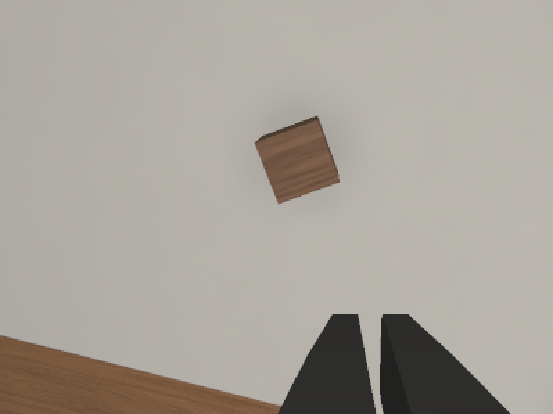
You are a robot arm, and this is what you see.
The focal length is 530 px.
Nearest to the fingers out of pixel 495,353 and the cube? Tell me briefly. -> My pick is the cube.
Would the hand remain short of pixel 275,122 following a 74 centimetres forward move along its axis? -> No
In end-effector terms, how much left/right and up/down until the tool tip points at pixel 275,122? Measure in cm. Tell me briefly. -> Adjust 4.0 centimetres left and 1.3 centimetres up.
